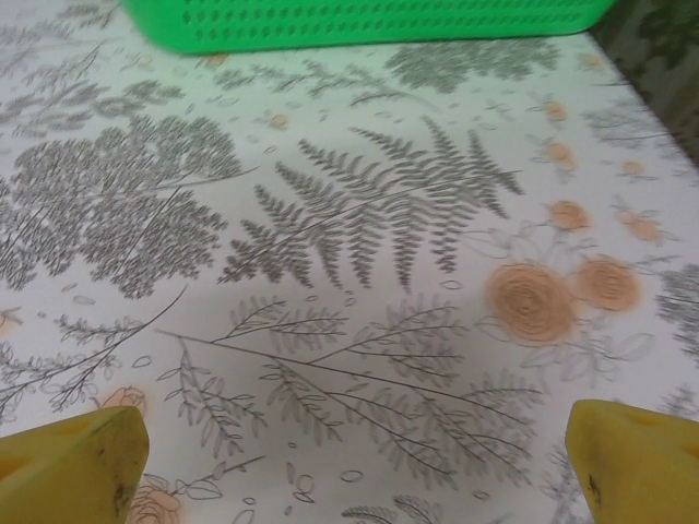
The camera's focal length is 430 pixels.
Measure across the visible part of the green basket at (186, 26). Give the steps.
Real size ≈ 28.5 cm
Edges: (138, 26), (589, 26)
Size in pixels = 589 - 138 = 451 px
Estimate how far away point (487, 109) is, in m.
0.250
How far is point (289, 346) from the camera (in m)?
0.174
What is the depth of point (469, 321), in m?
0.185
